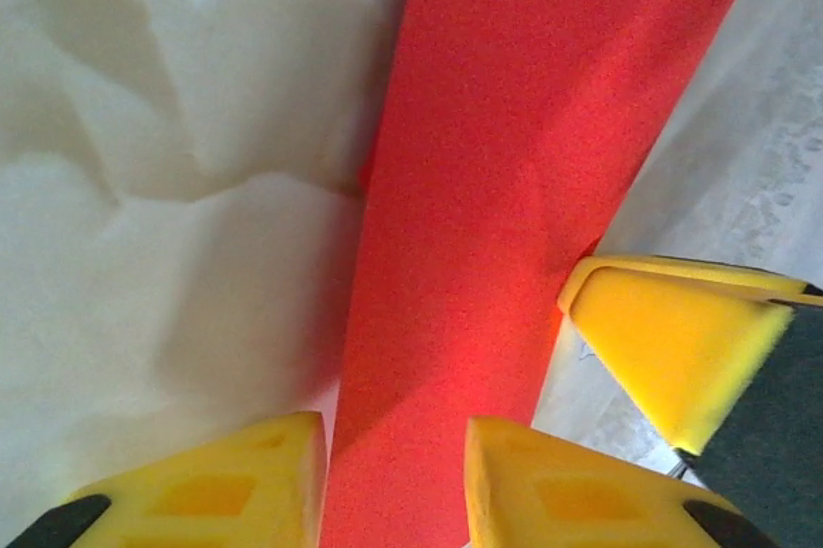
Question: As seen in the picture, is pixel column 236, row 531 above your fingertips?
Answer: no

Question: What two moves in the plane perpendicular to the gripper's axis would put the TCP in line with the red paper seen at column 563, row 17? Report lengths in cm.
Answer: right by 2.9 cm, up by 6.4 cm

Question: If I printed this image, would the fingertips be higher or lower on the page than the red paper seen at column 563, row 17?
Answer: lower

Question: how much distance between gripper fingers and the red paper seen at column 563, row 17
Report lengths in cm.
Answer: approximately 7.8 cm

